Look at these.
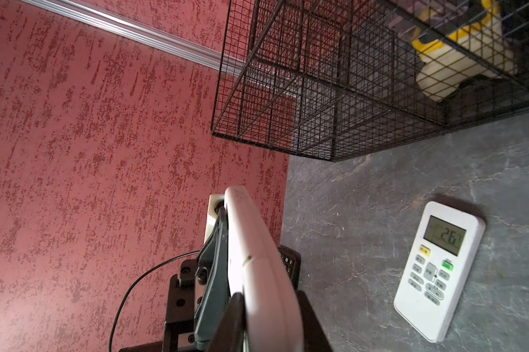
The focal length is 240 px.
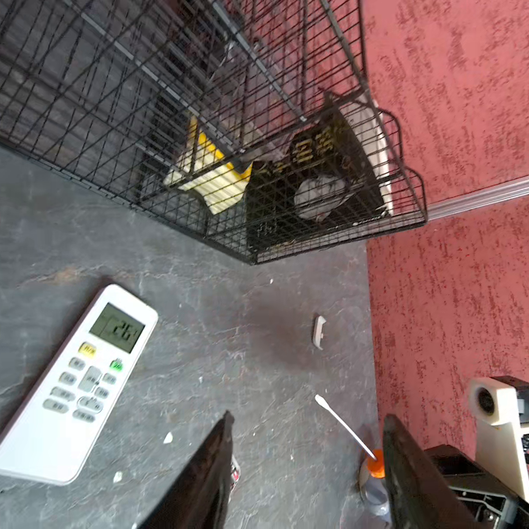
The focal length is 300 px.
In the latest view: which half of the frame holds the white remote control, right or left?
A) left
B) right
A) left
